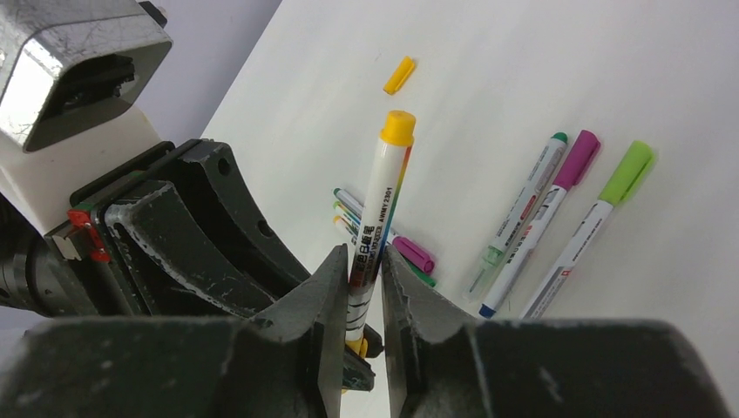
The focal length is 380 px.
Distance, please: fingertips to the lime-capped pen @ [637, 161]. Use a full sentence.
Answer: The gap between the jaw tips and the lime-capped pen @ [637, 161] is about 183 millimetres.
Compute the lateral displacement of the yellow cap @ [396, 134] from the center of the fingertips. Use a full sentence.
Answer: Relative to the jaws, the side-to-side position of the yellow cap @ [396, 134] is 10 millimetres to the right.
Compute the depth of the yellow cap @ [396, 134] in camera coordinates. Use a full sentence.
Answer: The depth at the yellow cap @ [396, 134] is 107 millimetres.
